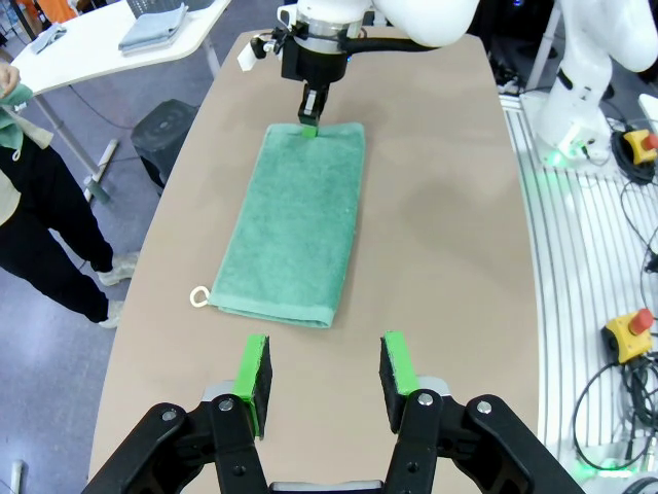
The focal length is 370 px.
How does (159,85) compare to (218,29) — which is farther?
(218,29)

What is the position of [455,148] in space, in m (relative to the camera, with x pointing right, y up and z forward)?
(0.216, 0.178, 0.578)

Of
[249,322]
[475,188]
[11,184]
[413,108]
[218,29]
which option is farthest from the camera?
[218,29]

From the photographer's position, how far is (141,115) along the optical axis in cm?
204.7

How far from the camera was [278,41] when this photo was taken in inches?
17.37

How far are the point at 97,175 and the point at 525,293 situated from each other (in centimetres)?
213.1

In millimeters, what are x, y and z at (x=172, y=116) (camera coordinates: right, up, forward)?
(-602, 546, 1310)

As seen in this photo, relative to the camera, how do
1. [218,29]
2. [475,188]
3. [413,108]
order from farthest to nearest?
[218,29], [413,108], [475,188]

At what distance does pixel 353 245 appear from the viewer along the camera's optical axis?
20.29 inches

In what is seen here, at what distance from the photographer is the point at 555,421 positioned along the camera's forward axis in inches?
19.33

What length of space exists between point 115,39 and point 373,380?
1.246 metres

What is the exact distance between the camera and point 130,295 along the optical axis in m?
0.513

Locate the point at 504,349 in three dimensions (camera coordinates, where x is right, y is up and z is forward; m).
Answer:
(0.228, -0.119, 0.430)

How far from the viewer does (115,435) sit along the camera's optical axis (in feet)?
1.372

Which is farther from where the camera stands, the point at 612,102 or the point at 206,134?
the point at 612,102

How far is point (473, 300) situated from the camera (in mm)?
463

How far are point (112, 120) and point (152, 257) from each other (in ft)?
6.932

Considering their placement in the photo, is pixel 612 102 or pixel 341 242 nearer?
pixel 341 242

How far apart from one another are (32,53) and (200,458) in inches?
74.58

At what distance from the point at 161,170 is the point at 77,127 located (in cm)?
147.3

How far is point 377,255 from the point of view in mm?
505

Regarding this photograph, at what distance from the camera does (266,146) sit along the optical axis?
1.999 feet

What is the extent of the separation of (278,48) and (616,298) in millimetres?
737
